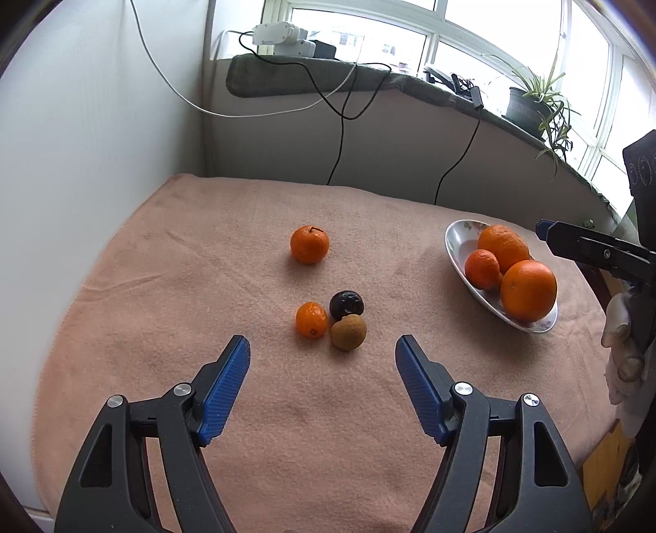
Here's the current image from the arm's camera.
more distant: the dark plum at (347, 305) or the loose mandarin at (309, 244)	The loose mandarin
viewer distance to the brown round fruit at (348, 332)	17 cm
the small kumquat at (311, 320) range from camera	18 cm
